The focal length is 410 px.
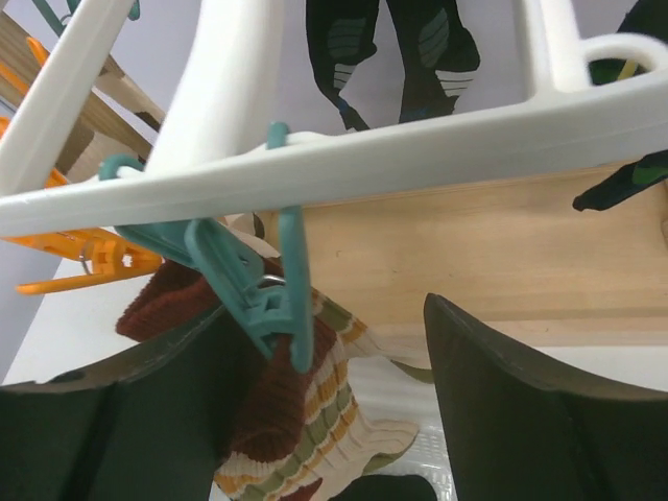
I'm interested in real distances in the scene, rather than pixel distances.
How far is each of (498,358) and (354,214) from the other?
56.5 centimetres

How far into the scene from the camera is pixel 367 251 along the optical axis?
0.612 m

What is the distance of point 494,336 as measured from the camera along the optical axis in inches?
4.21

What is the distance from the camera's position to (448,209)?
606 mm

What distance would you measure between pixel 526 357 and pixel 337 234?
55.3 cm

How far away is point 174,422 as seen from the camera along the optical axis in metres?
0.091

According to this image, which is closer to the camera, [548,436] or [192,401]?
[548,436]

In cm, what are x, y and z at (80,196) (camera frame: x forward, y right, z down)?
(10.1, -6.5, -1.5)

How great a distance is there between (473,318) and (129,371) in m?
0.088

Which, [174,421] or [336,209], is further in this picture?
[336,209]

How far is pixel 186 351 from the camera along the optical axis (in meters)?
0.097

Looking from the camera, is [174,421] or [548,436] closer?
[548,436]

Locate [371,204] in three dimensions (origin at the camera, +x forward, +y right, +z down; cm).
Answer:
(65.0, 4.1, -8.1)

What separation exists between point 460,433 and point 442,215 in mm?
516

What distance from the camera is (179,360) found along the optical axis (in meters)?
0.092

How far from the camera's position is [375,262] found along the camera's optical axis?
598mm

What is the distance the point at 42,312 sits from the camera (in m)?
0.759

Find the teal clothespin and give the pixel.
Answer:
(266,287)
